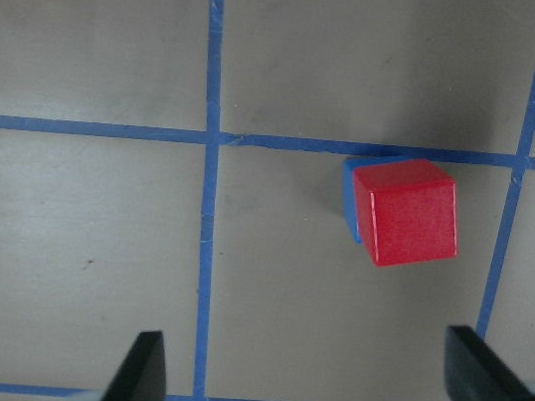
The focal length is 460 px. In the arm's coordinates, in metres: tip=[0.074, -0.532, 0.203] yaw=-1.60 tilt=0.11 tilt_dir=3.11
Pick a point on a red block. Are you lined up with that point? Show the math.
Red block: pixel (406, 199)
Going straight down, the gripper lands at: (283, 194)
Gap right in the image ≈ 0.066 m
Gap up in the image ≈ 0.021 m
Image right, in the arm's axes = (cos(yaw), sin(yaw)) = (cos(-1.60), sin(-1.60)) = (-0.029, -1.000)
Image up, in the arm's axes = (-sin(yaw), cos(yaw)) = (1.000, -0.029)
Move = gap right × image right + gap up × image up = 0.066 × (-0.029, -1.000) + 0.021 × (1.000, -0.029) = (0.019, -0.067) m
Goal = tip + move = (0.074, -0.532) + (0.019, -0.067) = (0.093, -0.599) m
Distance to move = √(0.019² + (-0.067)²) = 0.070 m
Lined up (within 0.02 m)? 0.070 ≥ 0.02, so no
